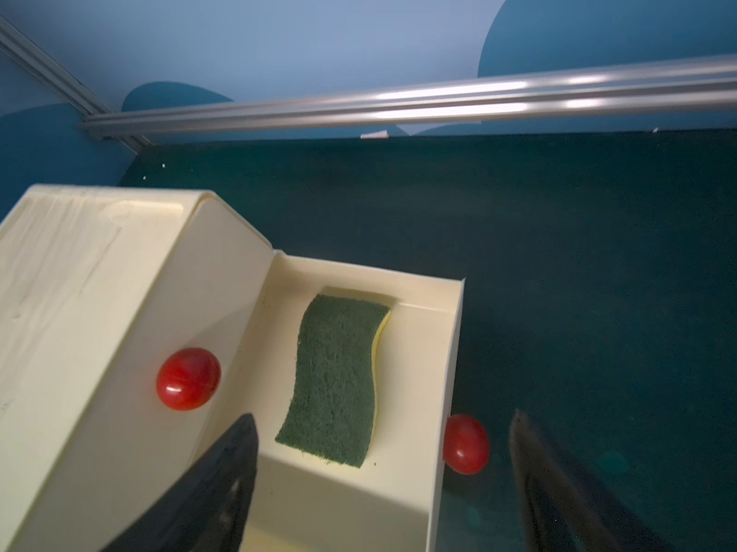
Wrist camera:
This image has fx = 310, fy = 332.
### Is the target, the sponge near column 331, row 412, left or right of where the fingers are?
Left

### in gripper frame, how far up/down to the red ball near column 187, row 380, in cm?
3.9 centimeters down

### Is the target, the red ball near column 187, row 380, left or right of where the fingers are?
Left

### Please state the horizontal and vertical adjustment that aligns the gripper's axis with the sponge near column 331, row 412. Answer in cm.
3.6 centimeters left; 11.7 centimeters down

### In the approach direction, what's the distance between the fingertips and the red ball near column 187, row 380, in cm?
Roughly 5.7 centimeters

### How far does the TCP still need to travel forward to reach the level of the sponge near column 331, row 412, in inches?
Roughly 4.0 inches

